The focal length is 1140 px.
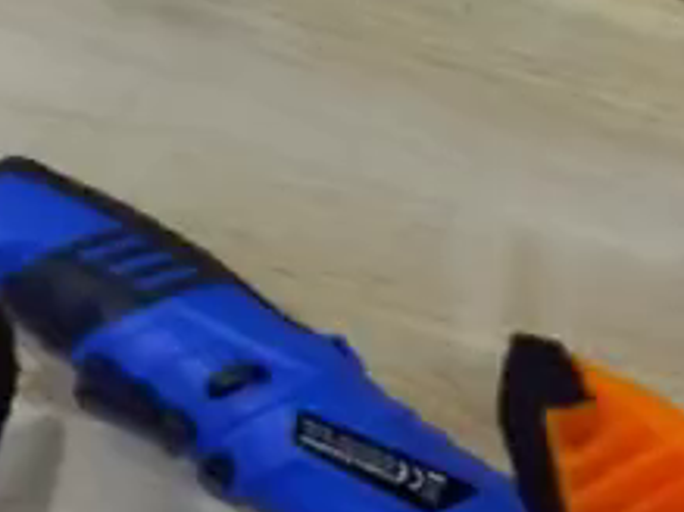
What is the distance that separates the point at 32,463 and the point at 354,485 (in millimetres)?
93

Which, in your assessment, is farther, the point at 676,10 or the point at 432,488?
the point at 676,10

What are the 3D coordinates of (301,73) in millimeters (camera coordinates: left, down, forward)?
(14, -60, 378)

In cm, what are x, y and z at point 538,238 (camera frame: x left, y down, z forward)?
(-6.4, -0.5, 38.5)

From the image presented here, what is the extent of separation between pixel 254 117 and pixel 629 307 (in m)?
0.138

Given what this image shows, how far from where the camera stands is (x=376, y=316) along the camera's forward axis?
357mm

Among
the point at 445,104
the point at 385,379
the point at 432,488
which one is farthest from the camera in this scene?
the point at 445,104

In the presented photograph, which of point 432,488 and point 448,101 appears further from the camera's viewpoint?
point 448,101

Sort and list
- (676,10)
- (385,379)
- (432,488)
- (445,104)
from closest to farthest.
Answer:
(432,488) → (385,379) → (445,104) → (676,10)

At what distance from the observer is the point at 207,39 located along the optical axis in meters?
0.372

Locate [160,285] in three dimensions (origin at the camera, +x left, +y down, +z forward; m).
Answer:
(0.047, 0.008, 0.293)

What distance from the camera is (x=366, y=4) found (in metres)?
0.396

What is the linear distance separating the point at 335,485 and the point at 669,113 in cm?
21.4

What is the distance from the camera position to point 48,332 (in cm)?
29.7

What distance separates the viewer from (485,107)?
397 millimetres

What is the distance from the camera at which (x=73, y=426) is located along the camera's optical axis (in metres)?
0.315

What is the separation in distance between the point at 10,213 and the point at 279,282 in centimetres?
8.9

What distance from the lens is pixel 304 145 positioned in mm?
369

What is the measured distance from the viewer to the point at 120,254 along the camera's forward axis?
0.971 ft

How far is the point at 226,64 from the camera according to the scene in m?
0.371

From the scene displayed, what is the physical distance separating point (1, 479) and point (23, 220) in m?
0.071

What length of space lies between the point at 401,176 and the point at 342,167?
0.020 meters
